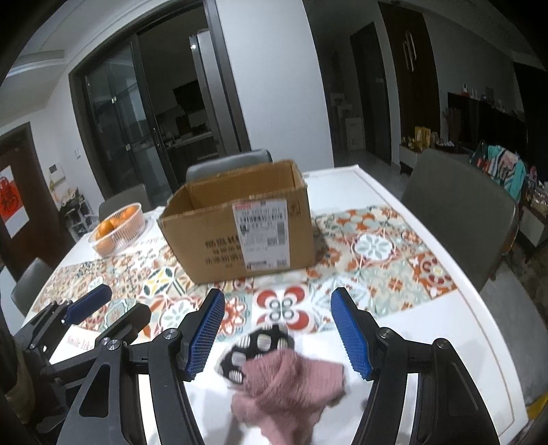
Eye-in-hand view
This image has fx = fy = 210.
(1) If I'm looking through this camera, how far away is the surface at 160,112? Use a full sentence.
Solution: The camera sees the surface at 160,112 at a depth of 111.9 inches.
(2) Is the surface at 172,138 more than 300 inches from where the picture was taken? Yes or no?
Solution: no
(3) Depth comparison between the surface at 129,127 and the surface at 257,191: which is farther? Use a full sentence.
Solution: In this photo, of the surface at 129,127 and the surface at 257,191, the more distant one is the surface at 129,127.
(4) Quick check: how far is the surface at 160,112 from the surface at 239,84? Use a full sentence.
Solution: The surface at 160,112 and the surface at 239,84 sit about 108.4 inches from each other.
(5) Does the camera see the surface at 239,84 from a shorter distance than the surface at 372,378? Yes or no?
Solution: no
